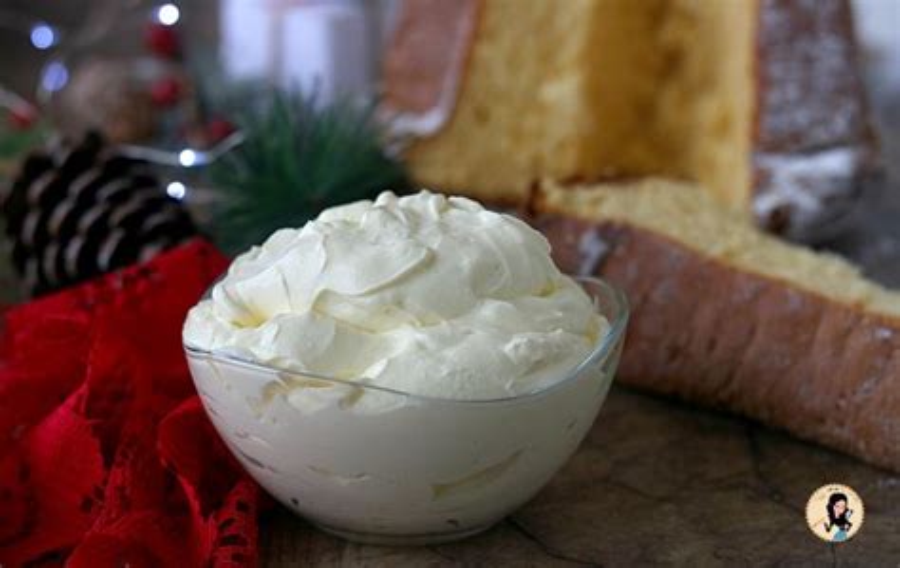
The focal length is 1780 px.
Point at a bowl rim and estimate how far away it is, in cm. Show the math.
Position in the image: (570, 375)
Edges: (190, 356), (623, 333)
Apparent size = √((623 - 190)² + (356 - 333)²) = 434 px
Real size ≈ 14.2 cm
Depth = focal length × real size / apparent size = 1780 × 14.2 / 434 = 58.2 cm
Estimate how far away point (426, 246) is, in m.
0.571
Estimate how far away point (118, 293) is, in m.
0.702
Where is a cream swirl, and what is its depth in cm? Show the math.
Position in the image: (405, 302)
Edges: (200, 302), (595, 310)
Apparent size = √((595 - 200)² + (310 - 302)²) = 395 px
Real size ≈ 12.5 cm
Depth = focal length × real size / apparent size = 1780 × 12.5 / 395 = 56.3 cm
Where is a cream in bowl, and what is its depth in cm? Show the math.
Position in the image: (405, 367)
Edges: (192, 371), (614, 359)
Apparent size = √((614 - 192)² + (371 - 359)²) = 422 px
Real size ≈ 13.3 cm
Depth = focal length × real size / apparent size = 1780 × 13.3 / 422 = 56.1 cm
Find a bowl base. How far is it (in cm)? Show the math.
Position in the image: (403, 536)
Edges: (319, 529), (492, 525)
Apparent size = √((492 - 319)² + (529 - 525)²) = 173 px
Real size ≈ 5.7 cm
Depth = focal length × real size / apparent size = 1780 × 5.7 / 173 = 58.6 cm
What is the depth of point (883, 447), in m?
0.650
